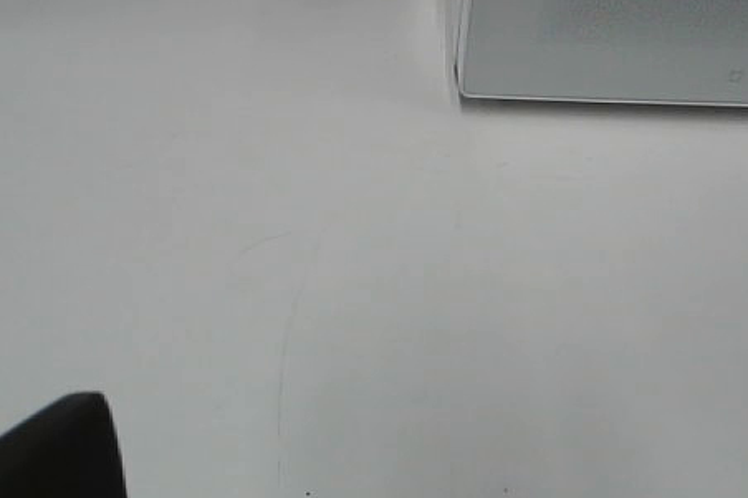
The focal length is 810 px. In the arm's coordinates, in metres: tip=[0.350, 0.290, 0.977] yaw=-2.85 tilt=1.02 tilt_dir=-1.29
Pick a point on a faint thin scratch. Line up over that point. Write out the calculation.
Faint thin scratch: pixel (288, 330)
Going straight down, the gripper lands: below the image
Error right in the image ≈ -0.070 m
Error up in the image ≈ 0.183 m
Image right, in the arm's axes = (cos(yaw), sin(yaw)) = (cos(-2.85), sin(-2.85)) = (-0.958, -0.287)
Image up, in the arm's axes = (-sin(yaw), cos(yaw)) = (0.287, -0.958)
Move = error right * image right + error up * image up = -0.070 * (-0.958, -0.287) + 0.183 * (0.287, -0.958) = (0.120, -0.155) m
New position = tip + move = (0.350, 0.290) + (0.120, -0.155) = (0.470, 0.135) m
Length of the move = sqrt(0.120^2 + (-0.155)^2) = 0.196 m
Lined up to begin with (within 0.02 m)? 0.196 >= 0.02, so no
